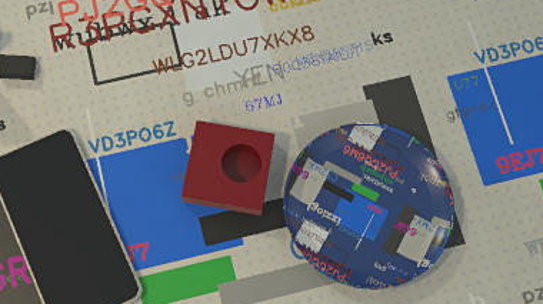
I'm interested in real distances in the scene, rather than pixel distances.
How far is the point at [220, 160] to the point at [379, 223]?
137 millimetres
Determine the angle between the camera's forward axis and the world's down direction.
17°
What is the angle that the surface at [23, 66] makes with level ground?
1°
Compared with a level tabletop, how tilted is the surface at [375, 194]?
0°
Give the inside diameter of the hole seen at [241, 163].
32 millimetres
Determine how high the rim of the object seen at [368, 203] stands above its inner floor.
9 millimetres
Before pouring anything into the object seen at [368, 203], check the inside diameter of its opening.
134 millimetres
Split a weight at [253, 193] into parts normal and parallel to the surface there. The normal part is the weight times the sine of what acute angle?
90°
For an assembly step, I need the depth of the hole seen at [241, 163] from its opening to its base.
19 millimetres
